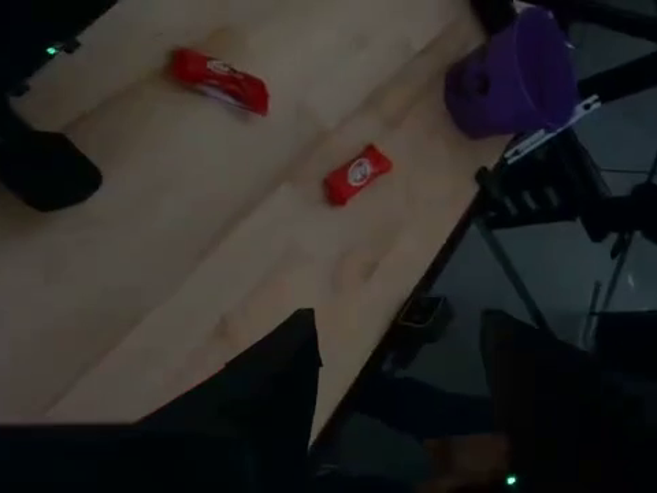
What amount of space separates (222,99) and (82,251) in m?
0.172

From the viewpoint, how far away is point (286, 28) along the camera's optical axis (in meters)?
0.447

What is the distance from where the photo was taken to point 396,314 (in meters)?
0.499

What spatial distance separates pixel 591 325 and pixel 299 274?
2.713 m

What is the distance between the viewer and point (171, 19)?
1.255 ft

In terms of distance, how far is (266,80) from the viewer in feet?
1.411

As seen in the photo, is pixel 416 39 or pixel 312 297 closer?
pixel 312 297

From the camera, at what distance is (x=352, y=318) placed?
1.524 feet

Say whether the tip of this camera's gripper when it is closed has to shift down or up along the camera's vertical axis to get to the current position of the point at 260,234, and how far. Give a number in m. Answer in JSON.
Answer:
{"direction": "up", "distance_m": 0.031}

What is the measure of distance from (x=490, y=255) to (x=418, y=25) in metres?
1.573

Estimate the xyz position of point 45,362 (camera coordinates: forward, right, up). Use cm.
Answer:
(31.5, -19.2, -7.9)

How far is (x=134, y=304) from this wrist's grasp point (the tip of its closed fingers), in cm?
29.3

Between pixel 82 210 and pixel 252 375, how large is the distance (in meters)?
0.316

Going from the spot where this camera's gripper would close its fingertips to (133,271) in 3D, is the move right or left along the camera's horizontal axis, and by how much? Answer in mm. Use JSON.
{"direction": "left", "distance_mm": 167}

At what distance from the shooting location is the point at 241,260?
400 millimetres

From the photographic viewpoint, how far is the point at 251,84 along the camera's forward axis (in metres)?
0.400

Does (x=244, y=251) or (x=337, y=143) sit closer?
(x=244, y=251)

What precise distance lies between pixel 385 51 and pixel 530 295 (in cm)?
201.0

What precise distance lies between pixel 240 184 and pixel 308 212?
74 millimetres

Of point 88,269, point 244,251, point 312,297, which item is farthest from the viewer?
point 312,297

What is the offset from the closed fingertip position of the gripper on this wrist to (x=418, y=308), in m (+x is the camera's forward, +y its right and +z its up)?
(0.374, 0.080, -0.048)

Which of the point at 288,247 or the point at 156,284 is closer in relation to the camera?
the point at 156,284

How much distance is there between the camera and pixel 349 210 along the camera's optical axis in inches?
18.66

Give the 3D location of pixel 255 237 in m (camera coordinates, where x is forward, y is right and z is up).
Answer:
(0.410, -0.066, 0.008)

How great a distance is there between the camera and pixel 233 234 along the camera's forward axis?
0.398 m

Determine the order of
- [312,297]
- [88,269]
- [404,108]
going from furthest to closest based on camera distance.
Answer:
[404,108] > [312,297] > [88,269]

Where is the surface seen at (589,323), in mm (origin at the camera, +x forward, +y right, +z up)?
(2552, 1579, -468)
